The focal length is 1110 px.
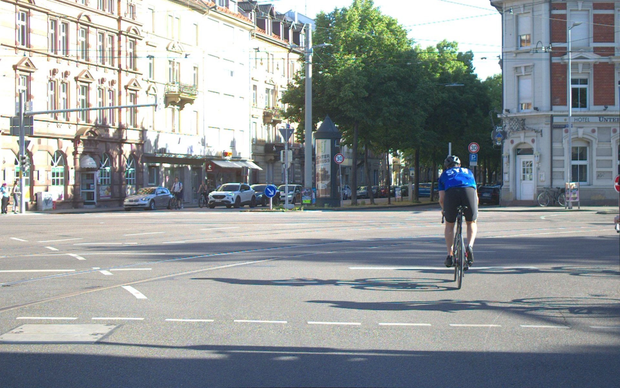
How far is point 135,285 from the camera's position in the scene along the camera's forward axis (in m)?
14.3

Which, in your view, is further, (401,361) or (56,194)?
(56,194)

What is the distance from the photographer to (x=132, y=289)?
13665 mm

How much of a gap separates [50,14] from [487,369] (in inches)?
2296

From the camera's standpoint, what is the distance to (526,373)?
8.44 m

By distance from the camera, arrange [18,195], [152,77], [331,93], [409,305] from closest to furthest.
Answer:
[409,305] → [18,195] → [331,93] → [152,77]

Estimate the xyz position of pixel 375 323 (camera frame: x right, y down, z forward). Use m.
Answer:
(0.67, 1.32, 11.06)

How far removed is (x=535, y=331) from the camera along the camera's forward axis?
10766 mm

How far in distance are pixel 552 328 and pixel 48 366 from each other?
515cm

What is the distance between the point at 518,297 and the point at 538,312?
1411 millimetres

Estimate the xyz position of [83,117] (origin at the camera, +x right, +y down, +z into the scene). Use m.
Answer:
(-13.67, -4.36, 67.39)

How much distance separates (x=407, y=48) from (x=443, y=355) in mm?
61307

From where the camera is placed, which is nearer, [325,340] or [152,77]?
[325,340]

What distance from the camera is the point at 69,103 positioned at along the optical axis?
216ft

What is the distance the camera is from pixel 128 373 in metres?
8.20

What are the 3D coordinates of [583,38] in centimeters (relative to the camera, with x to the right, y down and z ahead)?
(1435, -784, 5767)

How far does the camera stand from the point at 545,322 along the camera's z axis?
11.3 metres

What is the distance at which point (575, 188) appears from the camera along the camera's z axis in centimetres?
5291

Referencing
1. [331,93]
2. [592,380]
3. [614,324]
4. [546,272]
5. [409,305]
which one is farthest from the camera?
[331,93]

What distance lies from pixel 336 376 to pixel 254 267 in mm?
8765

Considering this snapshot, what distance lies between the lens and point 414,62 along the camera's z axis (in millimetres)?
68961

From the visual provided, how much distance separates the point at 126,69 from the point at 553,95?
96.5 ft

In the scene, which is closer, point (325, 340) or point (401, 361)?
point (401, 361)
